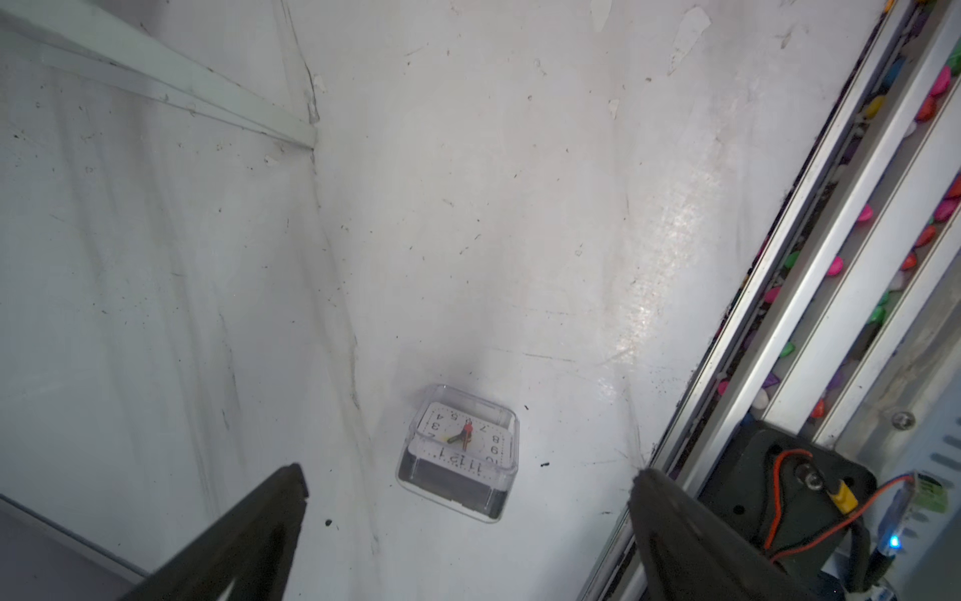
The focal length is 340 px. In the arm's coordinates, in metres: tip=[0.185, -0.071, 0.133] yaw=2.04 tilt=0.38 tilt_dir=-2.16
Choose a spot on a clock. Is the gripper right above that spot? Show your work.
Clock: pixel (458, 458)
Spot straight below the gripper: (509, 352)
Gap right in the image ≈ -0.021 m
Gap up in the image ≈ -0.040 m
Image right, in the arm's axes = (cos(yaw), sin(yaw)) = (cos(2.04), sin(2.04)) = (-0.452, 0.892)
Image up, in the arm's axes = (-sin(yaw), cos(yaw)) = (-0.892, -0.452)
Move = gap right × image right + gap up × image up = -0.021 × (-0.452, 0.892) + (-0.040) × (-0.892, -0.452) = (0.045, -0.001) m
Goal = tip + move = (0.185, -0.071) + (0.045, -0.001) = (0.230, -0.072) m
Length of the move = √(0.045² + (-0.001)²) = 0.045 m
Lined up (within 0.02 m)? 0.045 ≥ 0.02, so no
